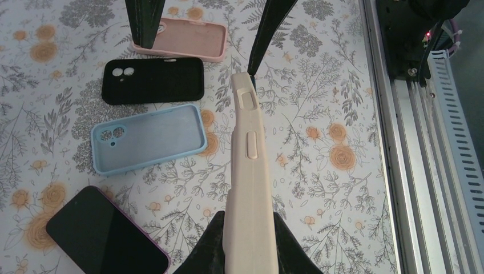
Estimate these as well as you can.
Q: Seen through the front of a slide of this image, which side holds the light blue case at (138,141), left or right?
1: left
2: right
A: 1: left
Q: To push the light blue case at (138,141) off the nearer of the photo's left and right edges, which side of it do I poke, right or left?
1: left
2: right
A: 2: right
